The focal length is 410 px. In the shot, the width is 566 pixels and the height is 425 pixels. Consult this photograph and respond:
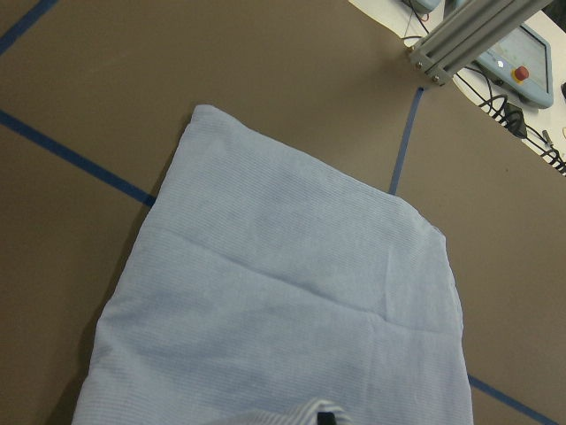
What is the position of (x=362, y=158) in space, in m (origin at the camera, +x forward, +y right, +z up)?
(0.485, 0.093, 0.066)

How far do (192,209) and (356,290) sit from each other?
182 millimetres

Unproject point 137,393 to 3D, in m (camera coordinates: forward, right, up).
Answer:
(0.298, -0.106, -0.129)

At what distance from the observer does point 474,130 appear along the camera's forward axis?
2.005 feet

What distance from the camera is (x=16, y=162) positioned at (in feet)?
1.035

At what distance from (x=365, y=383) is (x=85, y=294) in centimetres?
25.6

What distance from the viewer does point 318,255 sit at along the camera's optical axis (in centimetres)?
40.7

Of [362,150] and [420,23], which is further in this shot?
[420,23]

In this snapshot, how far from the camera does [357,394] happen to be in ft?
1.231

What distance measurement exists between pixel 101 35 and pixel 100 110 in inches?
3.11

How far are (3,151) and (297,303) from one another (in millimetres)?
270

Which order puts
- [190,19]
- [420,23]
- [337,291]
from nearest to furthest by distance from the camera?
[337,291]
[190,19]
[420,23]

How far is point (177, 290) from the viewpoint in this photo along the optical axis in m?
0.332

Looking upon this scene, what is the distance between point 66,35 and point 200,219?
0.204 m

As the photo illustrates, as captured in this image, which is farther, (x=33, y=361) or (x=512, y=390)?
(x=512, y=390)

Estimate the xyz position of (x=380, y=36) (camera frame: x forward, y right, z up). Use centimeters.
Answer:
(57.8, 13.7, 25.0)

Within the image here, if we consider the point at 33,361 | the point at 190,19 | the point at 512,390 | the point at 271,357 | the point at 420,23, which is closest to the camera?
the point at 33,361

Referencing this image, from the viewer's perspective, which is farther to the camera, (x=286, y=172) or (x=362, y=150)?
(x=362, y=150)

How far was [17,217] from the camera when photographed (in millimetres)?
304

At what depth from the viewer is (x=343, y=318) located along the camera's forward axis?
39.7 cm

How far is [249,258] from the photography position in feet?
1.213

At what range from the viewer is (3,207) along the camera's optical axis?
0.302 m

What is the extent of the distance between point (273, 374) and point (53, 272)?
19.3 centimetres
